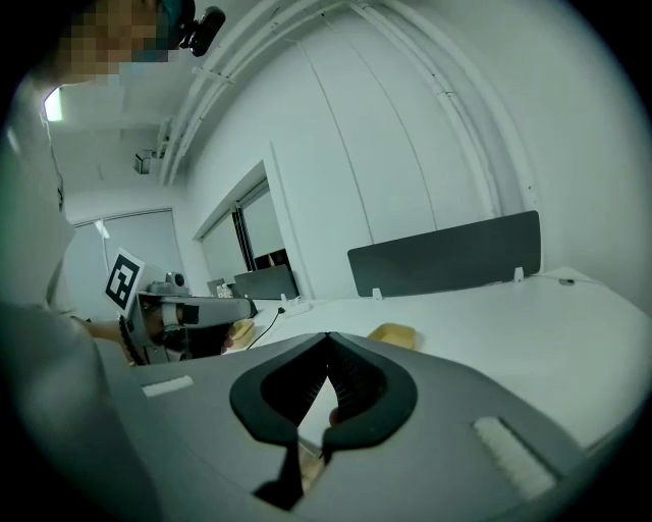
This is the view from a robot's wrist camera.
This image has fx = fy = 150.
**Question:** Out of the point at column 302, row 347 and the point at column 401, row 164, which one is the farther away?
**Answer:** point at column 401, row 164

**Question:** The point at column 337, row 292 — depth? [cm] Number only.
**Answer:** 92.0

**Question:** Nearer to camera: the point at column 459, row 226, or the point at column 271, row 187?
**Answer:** point at column 459, row 226

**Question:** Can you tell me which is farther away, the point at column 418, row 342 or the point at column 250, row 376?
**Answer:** point at column 418, row 342

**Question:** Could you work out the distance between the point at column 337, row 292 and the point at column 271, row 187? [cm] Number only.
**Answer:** 82.5

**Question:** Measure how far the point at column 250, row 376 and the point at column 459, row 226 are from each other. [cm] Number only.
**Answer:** 65.8

